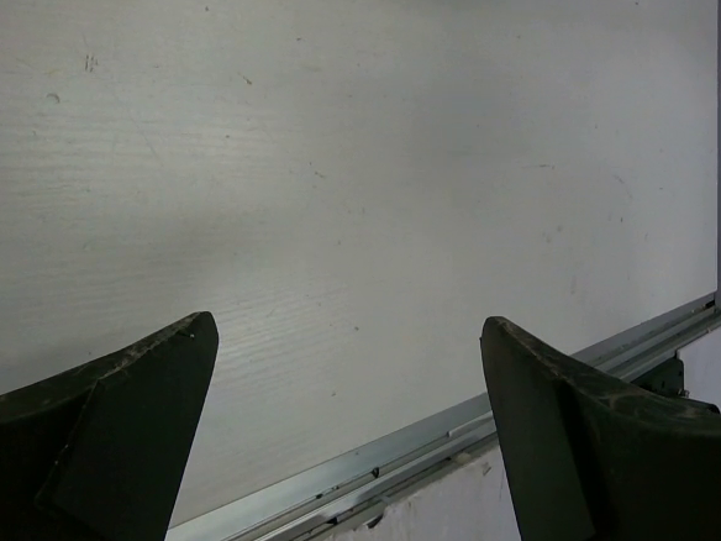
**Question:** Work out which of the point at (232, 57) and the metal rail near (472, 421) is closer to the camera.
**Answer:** point at (232, 57)

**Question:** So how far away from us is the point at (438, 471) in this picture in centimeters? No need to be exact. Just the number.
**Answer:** 32

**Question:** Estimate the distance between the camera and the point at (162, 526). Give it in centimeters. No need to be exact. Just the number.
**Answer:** 11

